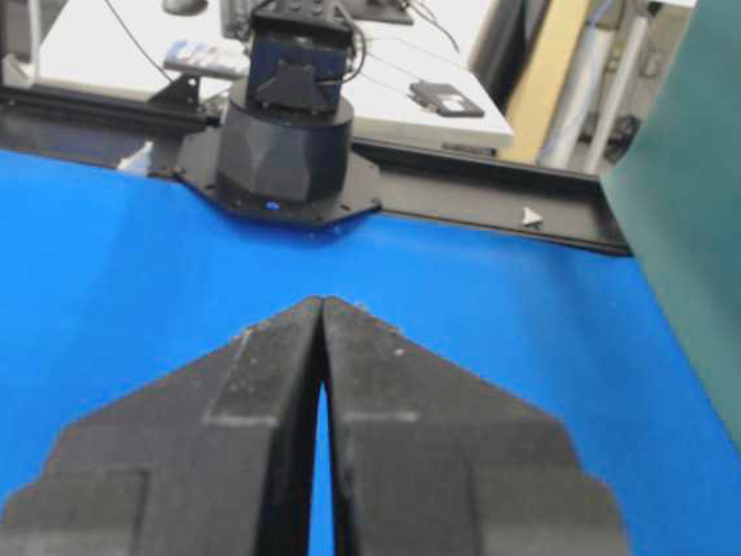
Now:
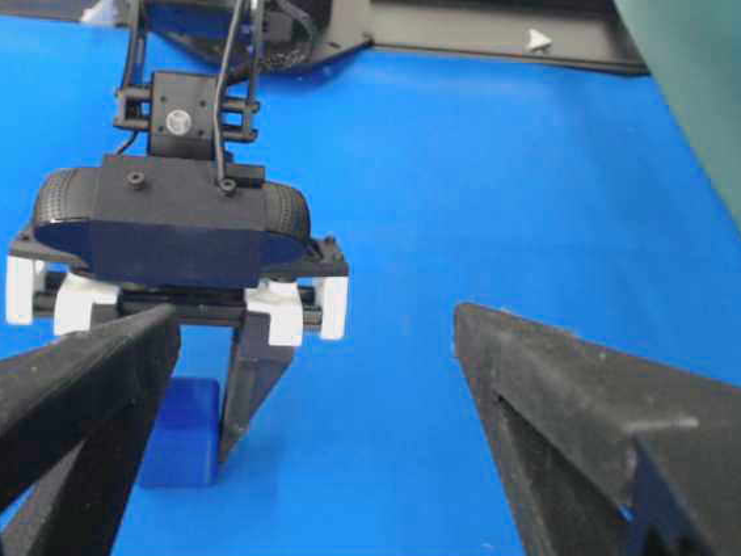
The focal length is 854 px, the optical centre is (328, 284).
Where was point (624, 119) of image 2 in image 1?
[608, 295]
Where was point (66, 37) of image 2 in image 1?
[104, 181]
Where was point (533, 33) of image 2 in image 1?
[526, 210]
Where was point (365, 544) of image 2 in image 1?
out of view
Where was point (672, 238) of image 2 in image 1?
[649, 407]
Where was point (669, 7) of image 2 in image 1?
[650, 197]
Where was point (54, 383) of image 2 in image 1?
on the gripper
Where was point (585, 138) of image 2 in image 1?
[571, 309]
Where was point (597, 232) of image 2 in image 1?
[579, 397]
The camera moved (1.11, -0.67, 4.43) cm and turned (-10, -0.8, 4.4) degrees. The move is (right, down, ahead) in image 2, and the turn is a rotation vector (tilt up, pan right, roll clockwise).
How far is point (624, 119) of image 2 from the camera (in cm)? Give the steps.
In image 1: (608, 295)
Lens distortion: small
With the camera's turn undone = (608, 295) rotated by (10, 0.8, -4.4) degrees = (620, 122)
Parallax in x = 620 − 624 = -4 px, too small to triangulate
Estimated depth ≈ 71.3 cm
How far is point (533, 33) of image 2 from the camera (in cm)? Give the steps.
In image 1: (526, 210)
Lens distortion: small
With the camera's turn undone = (526, 210) rotated by (10, 0.8, -4.4) degrees = (533, 39)
Parallax in y = 39 − 33 = 6 px, too small to triangulate
Estimated depth ≈ 79.6 cm
